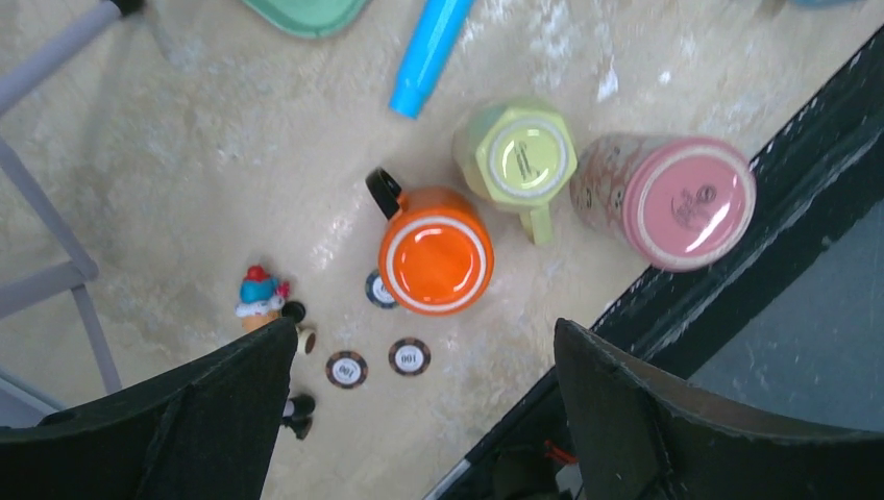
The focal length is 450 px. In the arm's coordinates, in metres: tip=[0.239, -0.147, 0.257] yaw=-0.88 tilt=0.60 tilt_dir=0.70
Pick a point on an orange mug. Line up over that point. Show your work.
Orange mug: pixel (437, 252)
Going straight down, the gripper lands at: (436, 231)
Offset right in the picture ≈ 0.001 m
Offset up in the picture ≈ -0.015 m
Picture right, in the arm's axes = (cos(yaw), sin(yaw)) = (cos(-0.88), sin(-0.88)) = (0.637, -0.771)
Picture up, in the arm's axes = (-sin(yaw), cos(yaw)) = (0.771, 0.637)
Move = offset right × picture right + offset up × picture up = 0.001 × (0.637, -0.771) + (-0.015) × (0.771, 0.637) = (-0.011, -0.010) m
Goal = tip + move = (0.239, -0.147) + (-0.011, -0.010) = (0.228, -0.157) m
Distance to move = √((-0.011)² + (-0.010)²) = 0.015 m
Lined up before the move (within 0.02 m)? 0.015 < 0.02, so yes
